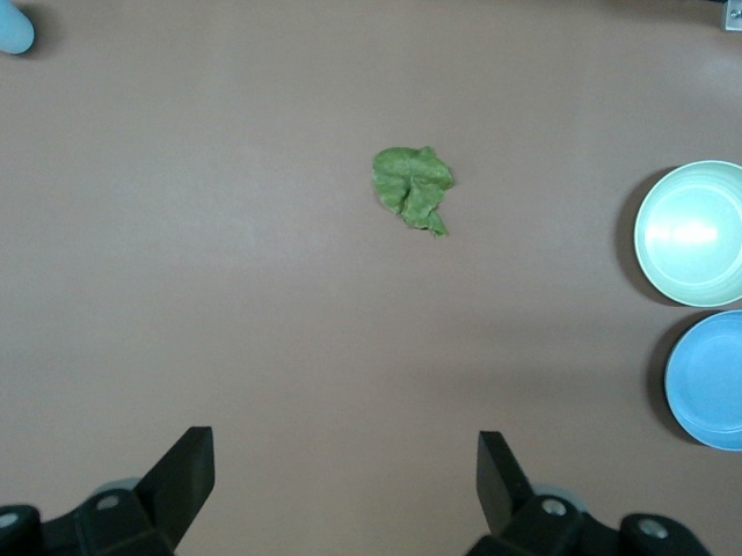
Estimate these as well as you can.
Quick one: is the green lettuce at pixel (413,178) under 20 centimeters wide?
Answer:
yep
Please compute the straight-line distance between the mint green plate at pixel (689,219) and the green lettuce at pixel (413,178). Tell me briefly.
Answer:
My estimate is 39.0 centimeters.
